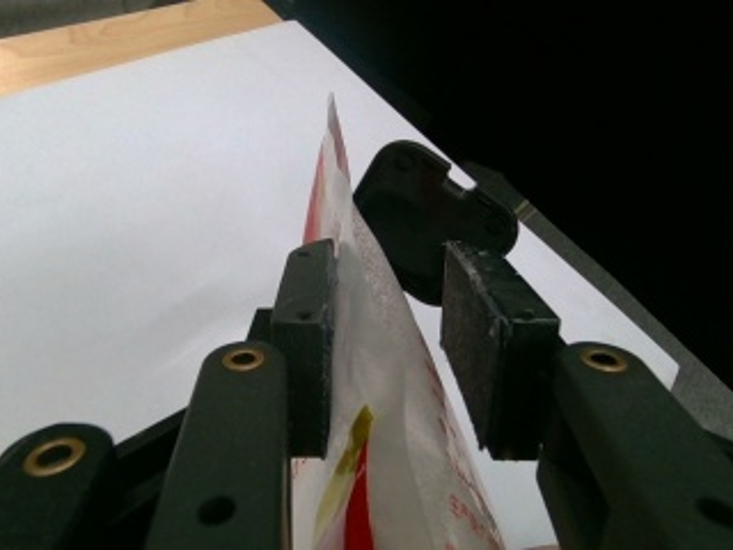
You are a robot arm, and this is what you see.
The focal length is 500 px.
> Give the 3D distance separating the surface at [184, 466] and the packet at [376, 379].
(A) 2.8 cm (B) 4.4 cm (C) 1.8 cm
(B)
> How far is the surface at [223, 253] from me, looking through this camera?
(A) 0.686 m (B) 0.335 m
(B)
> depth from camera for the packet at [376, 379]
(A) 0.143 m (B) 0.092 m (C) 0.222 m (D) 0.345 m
(B)
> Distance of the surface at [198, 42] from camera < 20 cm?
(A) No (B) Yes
(A)
